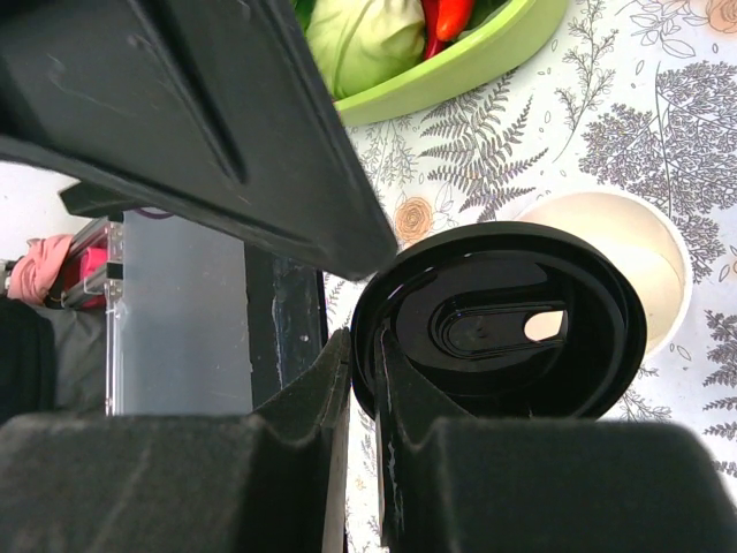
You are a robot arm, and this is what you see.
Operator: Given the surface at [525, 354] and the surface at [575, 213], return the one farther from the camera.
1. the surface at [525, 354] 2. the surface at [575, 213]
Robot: 2. the surface at [575, 213]
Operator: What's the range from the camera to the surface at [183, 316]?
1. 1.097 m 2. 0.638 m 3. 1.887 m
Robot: 2. 0.638 m
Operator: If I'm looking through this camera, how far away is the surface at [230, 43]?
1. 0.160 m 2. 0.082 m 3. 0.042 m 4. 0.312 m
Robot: 2. 0.082 m
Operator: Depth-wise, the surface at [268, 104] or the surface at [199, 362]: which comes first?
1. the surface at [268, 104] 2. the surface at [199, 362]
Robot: 1. the surface at [268, 104]
